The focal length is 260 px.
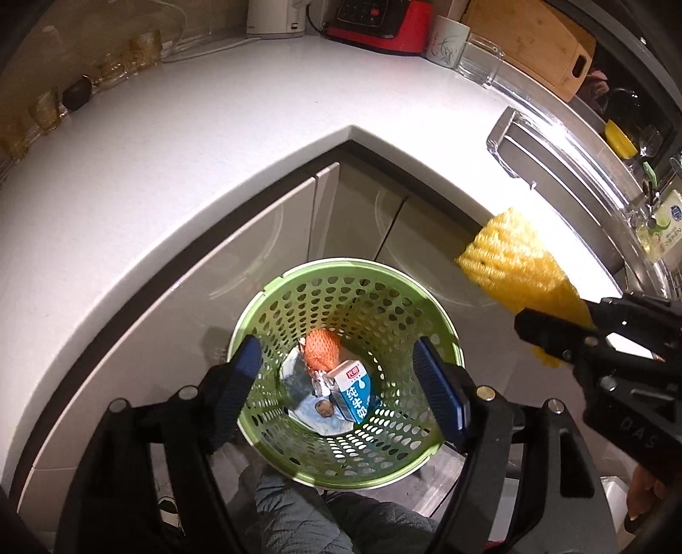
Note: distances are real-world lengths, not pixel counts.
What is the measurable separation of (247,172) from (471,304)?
271mm

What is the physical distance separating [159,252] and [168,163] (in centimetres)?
8.3

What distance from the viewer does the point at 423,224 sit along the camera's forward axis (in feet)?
0.828

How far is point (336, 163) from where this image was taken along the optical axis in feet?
0.852

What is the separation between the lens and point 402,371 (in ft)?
1.344

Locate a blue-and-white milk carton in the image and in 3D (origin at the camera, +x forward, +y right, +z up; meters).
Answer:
(353, 390), at (0.425, 0.029, -0.196)

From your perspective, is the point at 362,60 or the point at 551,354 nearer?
the point at 551,354

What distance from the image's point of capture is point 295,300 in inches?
13.61

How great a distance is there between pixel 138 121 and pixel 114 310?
8.94 inches

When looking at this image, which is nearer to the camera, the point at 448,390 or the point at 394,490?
the point at 448,390

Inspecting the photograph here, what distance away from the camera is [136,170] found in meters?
0.153

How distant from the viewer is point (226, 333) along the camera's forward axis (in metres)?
0.286

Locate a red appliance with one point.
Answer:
(375, 21)

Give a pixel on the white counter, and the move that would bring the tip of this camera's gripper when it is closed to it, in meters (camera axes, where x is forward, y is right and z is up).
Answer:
[192,141], offset (0.043, -0.120, 0.148)

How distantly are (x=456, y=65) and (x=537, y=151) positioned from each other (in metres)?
0.347

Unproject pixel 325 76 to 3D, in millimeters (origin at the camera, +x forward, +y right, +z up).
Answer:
(273, -15, 266)

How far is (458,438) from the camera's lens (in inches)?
2.44

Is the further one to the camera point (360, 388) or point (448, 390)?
point (360, 388)

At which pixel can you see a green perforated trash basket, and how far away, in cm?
(383, 293), 35.4 cm

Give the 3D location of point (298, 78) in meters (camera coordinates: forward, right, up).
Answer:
(0.260, -0.049, 0.251)

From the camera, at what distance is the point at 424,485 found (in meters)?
0.735

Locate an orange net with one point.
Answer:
(322,349)
